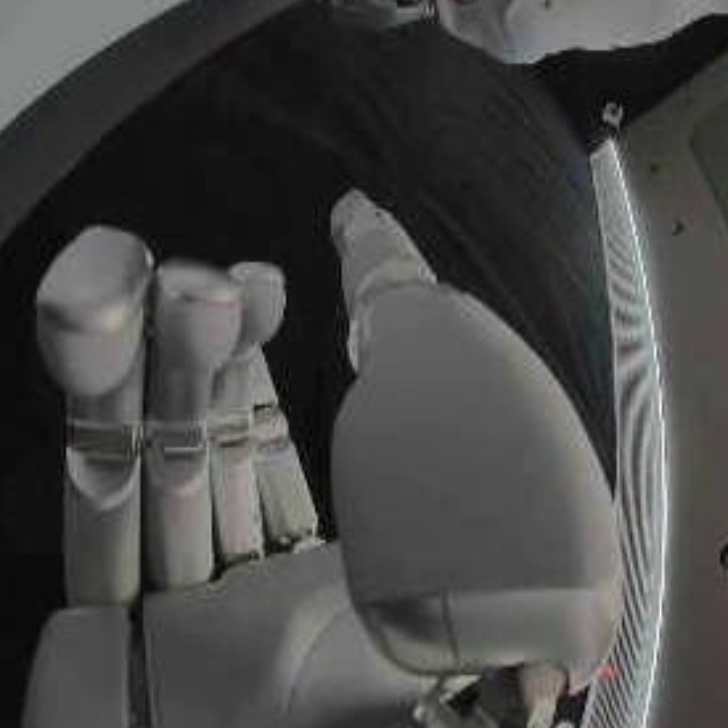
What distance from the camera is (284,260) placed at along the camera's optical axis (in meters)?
0.663

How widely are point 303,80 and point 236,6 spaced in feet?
1.930

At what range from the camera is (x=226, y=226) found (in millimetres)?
607

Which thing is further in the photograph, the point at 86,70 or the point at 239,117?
the point at 239,117

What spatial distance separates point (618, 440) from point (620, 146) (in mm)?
1979

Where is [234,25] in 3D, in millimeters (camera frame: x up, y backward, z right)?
(313, -317, -142)

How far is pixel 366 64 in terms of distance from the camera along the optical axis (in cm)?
98.1

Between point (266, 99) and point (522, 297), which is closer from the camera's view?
point (266, 99)

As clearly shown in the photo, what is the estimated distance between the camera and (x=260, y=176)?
673mm

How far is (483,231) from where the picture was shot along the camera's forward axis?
106.9 cm

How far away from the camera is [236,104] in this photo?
676 mm

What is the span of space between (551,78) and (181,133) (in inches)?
113.03

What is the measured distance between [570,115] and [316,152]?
8.721ft

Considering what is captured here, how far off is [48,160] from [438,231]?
89.4cm

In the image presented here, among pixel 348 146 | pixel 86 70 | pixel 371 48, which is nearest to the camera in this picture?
pixel 86 70

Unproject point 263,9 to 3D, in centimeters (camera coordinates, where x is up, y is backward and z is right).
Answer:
(36.0, -35.0, -11.8)

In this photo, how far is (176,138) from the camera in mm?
579

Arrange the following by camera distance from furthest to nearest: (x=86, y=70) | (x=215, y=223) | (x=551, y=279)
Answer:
1. (x=551, y=279)
2. (x=215, y=223)
3. (x=86, y=70)

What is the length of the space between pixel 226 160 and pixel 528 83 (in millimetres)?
2193

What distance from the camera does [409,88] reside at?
3.518ft

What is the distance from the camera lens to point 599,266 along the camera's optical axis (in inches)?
65.37

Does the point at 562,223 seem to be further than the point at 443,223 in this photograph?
Yes

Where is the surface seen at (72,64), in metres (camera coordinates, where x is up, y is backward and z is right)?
(0.153, -0.145, -0.182)
